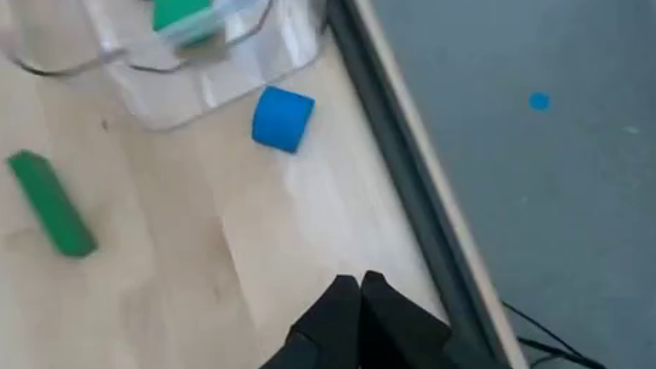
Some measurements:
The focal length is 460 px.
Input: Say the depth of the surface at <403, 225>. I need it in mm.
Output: 294 millimetres.
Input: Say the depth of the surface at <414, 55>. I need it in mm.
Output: 1237 millimetres.
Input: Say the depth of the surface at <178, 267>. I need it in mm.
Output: 292 millimetres.
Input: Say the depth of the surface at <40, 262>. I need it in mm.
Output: 296 millimetres.
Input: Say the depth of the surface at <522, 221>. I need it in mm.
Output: 1125 millimetres.
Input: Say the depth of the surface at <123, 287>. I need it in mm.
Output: 290 millimetres.
